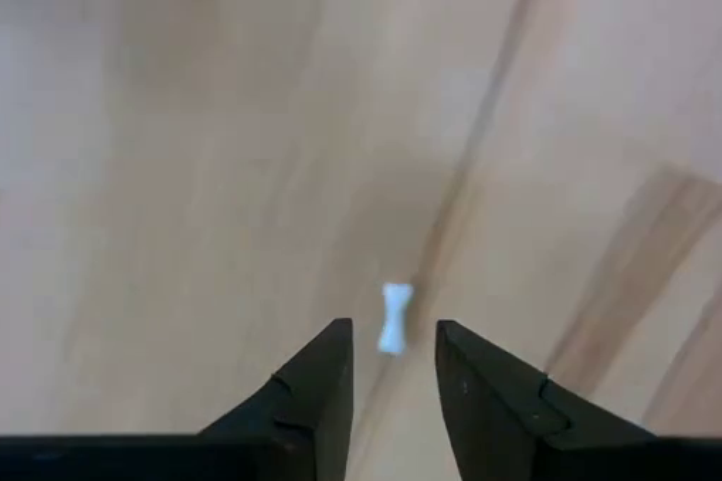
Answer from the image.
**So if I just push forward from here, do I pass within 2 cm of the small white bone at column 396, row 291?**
yes

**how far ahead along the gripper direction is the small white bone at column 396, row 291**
4.8 cm.

